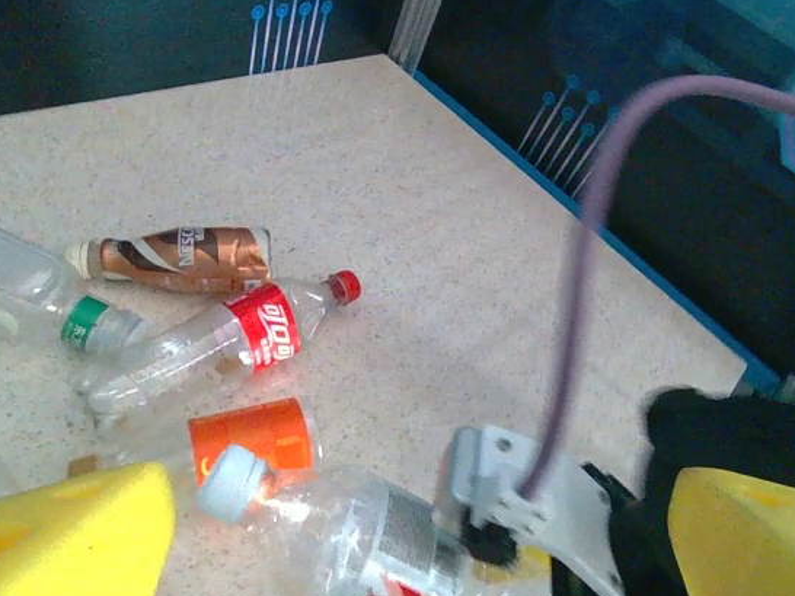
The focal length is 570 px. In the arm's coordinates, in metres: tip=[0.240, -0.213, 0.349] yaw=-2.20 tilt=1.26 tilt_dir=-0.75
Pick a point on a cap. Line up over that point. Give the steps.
Cap: pixel (345, 284)
Where the gripper would land: below the image
Offset right in the image ≈ 0.029 m
Offset up in the image ≈ 0.317 m
Image right, in the arm's axes = (cos(yaw), sin(yaw)) = (cos(-2.20), sin(-2.20)) = (-0.589, -0.808)
Image up, in the arm's axes = (-sin(yaw), cos(yaw)) = (0.808, -0.589)
Move = offset right × image right + offset up × image up = 0.029 × (-0.589, -0.808) + 0.317 × (0.808, -0.589) = (0.239, -0.210) m
Target = tip + move = (0.240, -0.213) + (0.239, -0.210) = (0.479, -0.423) m
Length of the move = √(0.239² + (-0.210)²) = 0.318 m
Lined up to begin with (within 0.02 m)? 0.318 ≥ 0.02, so no
